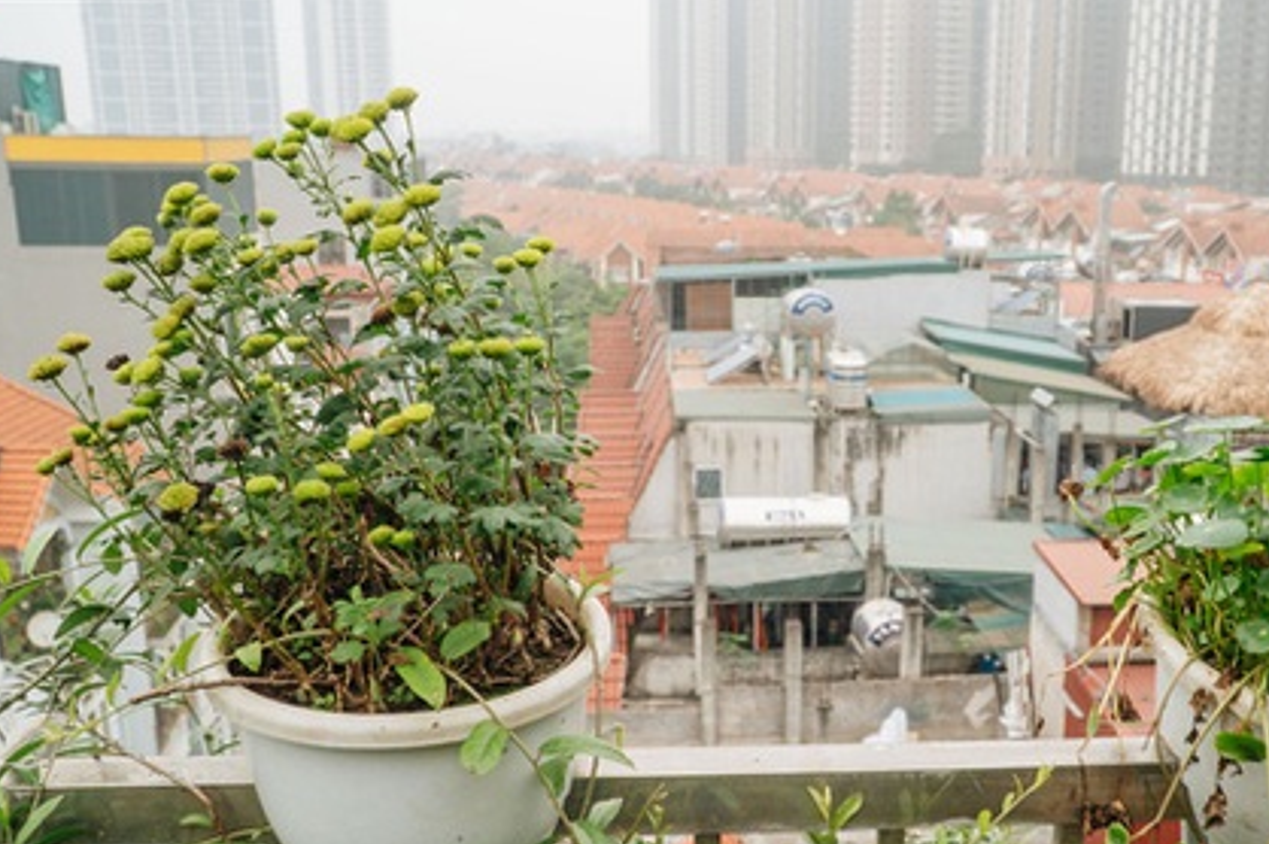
Going straight from the pot rim seen at [414, 721] to the white ceramic flower pot seen at [414, 821] covers 65 mm.
Taking its longest dimension, the pot rim seen at [414, 721] measures about 219 mm.
